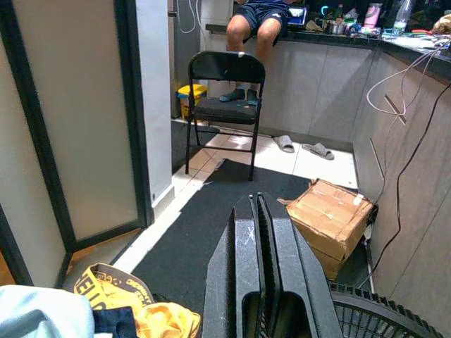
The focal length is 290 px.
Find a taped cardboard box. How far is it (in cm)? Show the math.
Location: (329, 214)
Endpoints: (293, 202), (356, 244)
Size in the image = sqrt((356 - 293)^2 + (244 - 202)^2) = 76 px
Actual size ≈ 26.4 cm
Depth = focal length * actual size / size in the image = 290 * 26.4 / 76 = 100.7 cm
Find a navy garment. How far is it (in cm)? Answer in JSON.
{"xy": [116, 322], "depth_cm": 27.7}
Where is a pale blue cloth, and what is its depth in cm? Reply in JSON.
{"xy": [33, 313], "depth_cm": 25.1}
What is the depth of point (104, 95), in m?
0.92
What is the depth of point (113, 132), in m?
0.98
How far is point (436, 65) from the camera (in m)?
0.80
